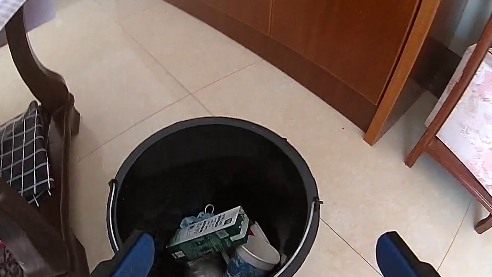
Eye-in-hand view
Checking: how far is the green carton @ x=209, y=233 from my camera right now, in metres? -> That's 0.383 metres.
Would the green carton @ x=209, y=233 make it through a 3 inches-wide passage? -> yes
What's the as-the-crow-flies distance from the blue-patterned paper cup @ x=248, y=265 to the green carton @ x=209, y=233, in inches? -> Roughly 3.0 inches in a straight line.
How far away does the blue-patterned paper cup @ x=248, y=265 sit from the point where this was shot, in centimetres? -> I'd say 37.4 centimetres.
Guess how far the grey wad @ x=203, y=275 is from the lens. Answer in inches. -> Close to 16.0 inches.
